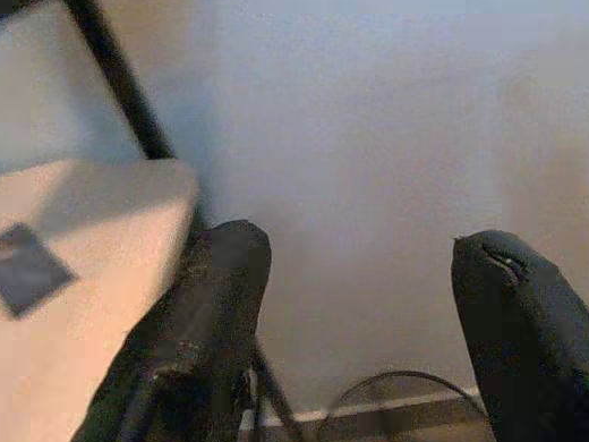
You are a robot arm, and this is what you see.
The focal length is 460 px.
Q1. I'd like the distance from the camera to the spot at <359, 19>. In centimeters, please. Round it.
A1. 42 cm

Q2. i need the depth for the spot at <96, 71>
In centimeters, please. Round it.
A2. 43 cm

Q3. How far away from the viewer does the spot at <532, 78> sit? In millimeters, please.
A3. 452 mm

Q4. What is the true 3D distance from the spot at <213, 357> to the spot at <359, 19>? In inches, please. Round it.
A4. 16 in

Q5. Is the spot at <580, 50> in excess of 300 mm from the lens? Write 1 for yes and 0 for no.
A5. 1

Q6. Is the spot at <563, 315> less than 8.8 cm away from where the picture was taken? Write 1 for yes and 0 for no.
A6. 1

